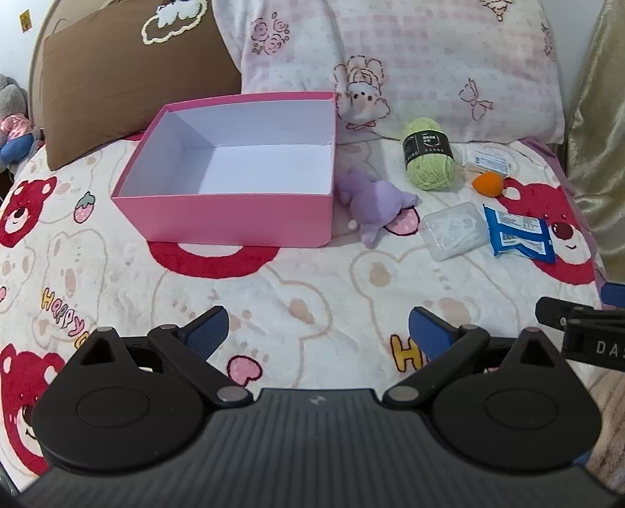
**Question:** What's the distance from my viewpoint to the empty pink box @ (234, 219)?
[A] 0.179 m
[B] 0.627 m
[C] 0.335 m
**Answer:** C

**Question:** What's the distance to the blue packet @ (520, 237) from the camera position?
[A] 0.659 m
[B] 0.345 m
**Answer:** B

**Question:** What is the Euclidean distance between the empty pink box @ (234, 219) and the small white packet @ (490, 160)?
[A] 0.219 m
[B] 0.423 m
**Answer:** B

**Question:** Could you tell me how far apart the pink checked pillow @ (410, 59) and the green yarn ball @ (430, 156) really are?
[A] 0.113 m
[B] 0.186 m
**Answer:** B

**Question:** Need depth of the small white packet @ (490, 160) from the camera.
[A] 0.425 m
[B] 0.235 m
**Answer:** A

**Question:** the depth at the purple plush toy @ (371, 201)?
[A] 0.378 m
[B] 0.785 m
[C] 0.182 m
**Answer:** A

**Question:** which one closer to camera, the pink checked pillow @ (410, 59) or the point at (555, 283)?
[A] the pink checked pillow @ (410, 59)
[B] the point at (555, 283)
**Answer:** B

